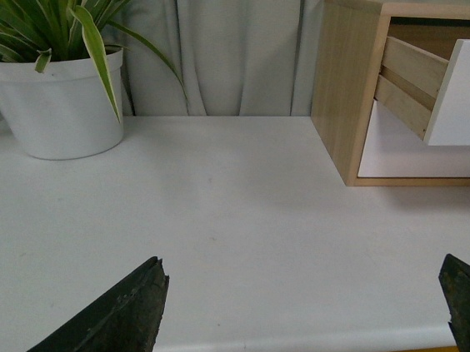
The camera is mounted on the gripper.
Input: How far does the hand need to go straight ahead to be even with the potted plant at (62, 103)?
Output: 34.9 cm
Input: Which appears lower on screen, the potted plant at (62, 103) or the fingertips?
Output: the fingertips
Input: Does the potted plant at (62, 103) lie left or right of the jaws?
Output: left
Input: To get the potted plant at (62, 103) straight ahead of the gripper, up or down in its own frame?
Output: down
